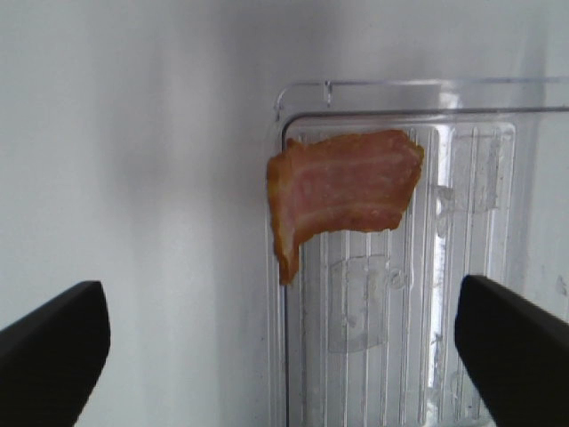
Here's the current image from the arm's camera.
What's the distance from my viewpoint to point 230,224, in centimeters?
around 21.5 cm
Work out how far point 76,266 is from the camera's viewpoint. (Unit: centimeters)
around 20.9 cm
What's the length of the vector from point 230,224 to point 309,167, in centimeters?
around 4.8 cm
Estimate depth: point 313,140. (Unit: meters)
around 0.212 m
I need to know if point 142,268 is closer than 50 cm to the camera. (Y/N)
Y
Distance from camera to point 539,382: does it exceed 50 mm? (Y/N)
Y
